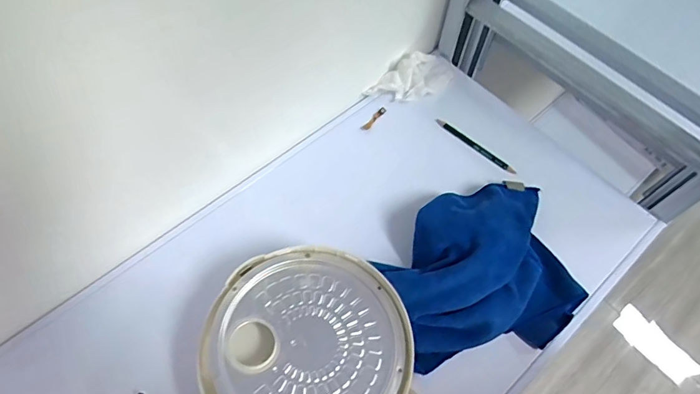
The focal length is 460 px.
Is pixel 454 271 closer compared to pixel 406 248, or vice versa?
pixel 454 271

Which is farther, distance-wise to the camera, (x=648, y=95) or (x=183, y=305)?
(x=648, y=95)

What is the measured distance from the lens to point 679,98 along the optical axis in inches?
22.52

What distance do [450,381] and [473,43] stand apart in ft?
1.717

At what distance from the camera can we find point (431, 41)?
2.382 ft

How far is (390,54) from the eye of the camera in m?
0.747

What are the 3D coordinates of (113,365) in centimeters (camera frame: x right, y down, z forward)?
(-25.2, 17.9, 48.8)

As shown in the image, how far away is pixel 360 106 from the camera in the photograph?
2.222 ft

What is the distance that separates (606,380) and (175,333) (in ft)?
4.667

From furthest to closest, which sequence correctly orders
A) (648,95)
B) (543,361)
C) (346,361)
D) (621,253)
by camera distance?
(621,253) > (648,95) > (543,361) > (346,361)

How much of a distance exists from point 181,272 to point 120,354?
10.7cm

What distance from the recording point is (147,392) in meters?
0.475

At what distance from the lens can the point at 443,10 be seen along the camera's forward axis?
67.6 cm

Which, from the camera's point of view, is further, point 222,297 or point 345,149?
point 345,149

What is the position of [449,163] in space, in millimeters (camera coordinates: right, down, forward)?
(138, -47, 637)

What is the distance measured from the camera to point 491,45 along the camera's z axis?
2.674 ft

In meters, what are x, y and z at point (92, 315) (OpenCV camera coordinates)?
(-0.287, 0.133, 0.512)

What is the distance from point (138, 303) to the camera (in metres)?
0.524

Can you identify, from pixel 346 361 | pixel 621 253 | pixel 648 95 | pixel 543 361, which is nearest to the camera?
pixel 346 361

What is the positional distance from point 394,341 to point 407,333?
0.057 ft

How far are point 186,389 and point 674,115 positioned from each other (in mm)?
653

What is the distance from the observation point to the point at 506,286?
0.488 m

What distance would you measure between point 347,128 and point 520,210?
253mm
